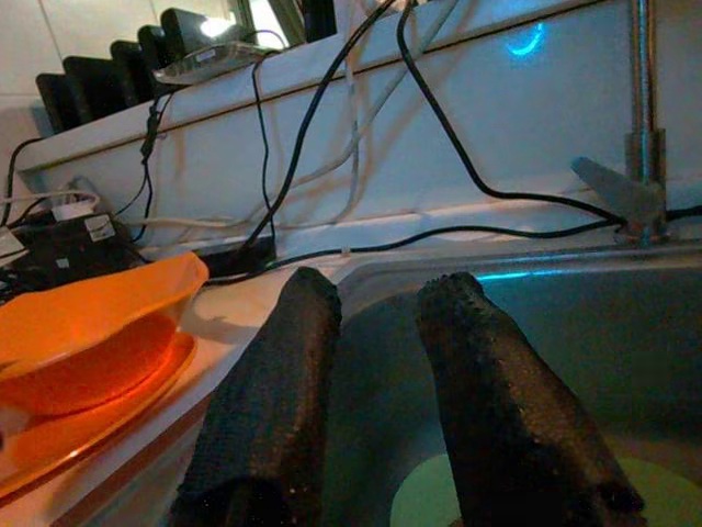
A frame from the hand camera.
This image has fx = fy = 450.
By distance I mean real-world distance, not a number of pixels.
[request] So how far is the spot at x=52, y=402 from the spot at x=688, y=268?
[reply] 45.5 cm.
[request] Camera-to-spot at x=400, y=197 range?
[reply] 50.5 cm.
[request] What's the straight distance from the spot at x=613, y=32 over to the spot at x=160, y=429?
[reply] 45.3 cm.
[request] Camera distance of the spot at x=179, y=214?
[reply] 64.6 cm.
